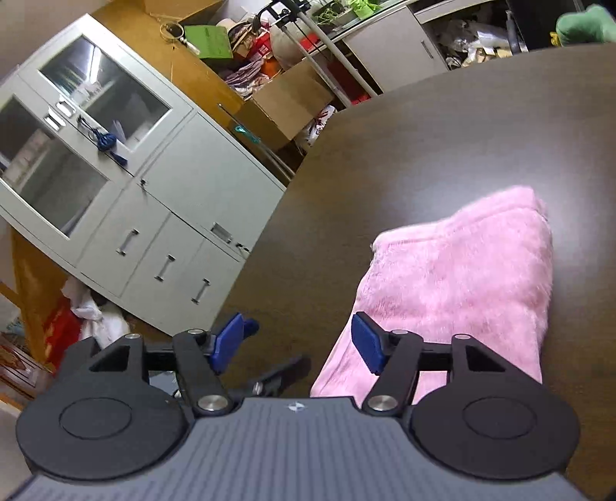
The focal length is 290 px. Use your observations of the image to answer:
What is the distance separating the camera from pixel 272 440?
47 millimetres

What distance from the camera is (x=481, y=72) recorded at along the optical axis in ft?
1.068

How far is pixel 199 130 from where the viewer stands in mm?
1118

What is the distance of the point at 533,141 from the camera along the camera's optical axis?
0.209 meters

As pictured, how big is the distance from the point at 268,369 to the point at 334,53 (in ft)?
4.607

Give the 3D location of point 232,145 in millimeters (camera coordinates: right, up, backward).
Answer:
(-314, 498, -1226)

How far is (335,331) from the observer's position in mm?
266

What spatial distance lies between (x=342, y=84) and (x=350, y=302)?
1711 mm

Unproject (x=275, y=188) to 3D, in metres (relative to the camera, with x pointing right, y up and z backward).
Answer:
(-0.127, 0.321, -1.383)

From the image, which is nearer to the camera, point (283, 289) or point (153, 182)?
point (283, 289)

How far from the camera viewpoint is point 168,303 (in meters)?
1.059

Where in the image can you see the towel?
[462, 277]

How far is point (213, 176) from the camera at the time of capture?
3.847ft

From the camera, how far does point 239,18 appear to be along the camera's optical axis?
1.773 meters

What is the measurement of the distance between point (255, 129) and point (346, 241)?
1.413 m

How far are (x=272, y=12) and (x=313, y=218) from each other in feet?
4.235

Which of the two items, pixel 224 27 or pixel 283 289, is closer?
pixel 283 289

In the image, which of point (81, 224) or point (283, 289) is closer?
point (283, 289)
